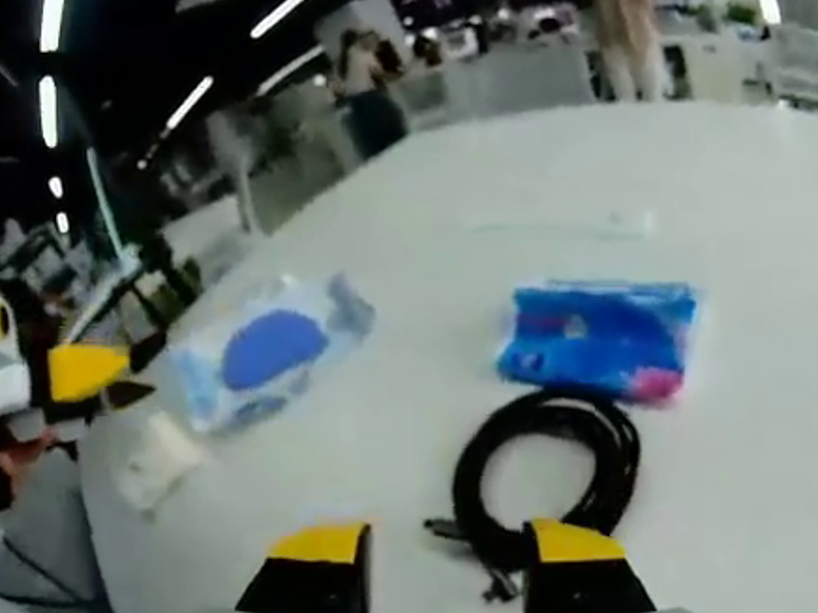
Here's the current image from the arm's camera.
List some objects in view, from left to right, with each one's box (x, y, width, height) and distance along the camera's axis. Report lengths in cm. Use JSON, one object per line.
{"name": "small white packet", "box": [116, 411, 90, 106], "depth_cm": 29.5}
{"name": "blue and white packet", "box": [169, 274, 206, 159], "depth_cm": 35.6}
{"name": "coiled black cable", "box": [426, 386, 214, 203], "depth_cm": 21.8}
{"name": "blue tissue pack", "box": [497, 279, 201, 124], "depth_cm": 24.7}

